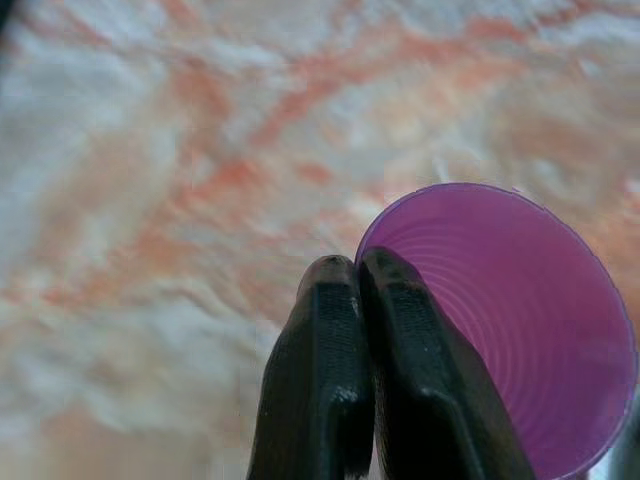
<question>The surface at [159, 209] is how far from the camera? Measure in centimeters.</question>
<answer>~26.8 centimetres</answer>
<question>Which one is less deep in the scene, the surface at [205, 436] or the surface at [176, 151]?</question>
<answer>The surface at [205, 436]</answer>
<question>What depth would a depth sensor at the camera report for the surface at [107, 87]? Measure in centimeters.</question>
<answer>~34.1 centimetres</answer>
<question>How far is the surface at [176, 151] to the surface at [107, 87]? Measure in centimeters.</question>
<answer>~10.6 centimetres</answer>
<question>i need the depth for the surface at [168, 59]
Measure in centimeters.</question>
<answer>~36.2 centimetres</answer>
<question>Tell me the distance from the viewpoint to the surface at [564, 40]. Measure in centimeters.</question>
<answer>~37.8 centimetres</answer>
<question>Next, the distance between the surface at [564, 40] and the surface at [205, 436]. Measure in centimeters.</question>
<answer>~43.7 centimetres</answer>
<question>How much distance separates the camera from the surface at [377, 62]? Measure in centimeters.</question>
<answer>~35.8 centimetres</answer>
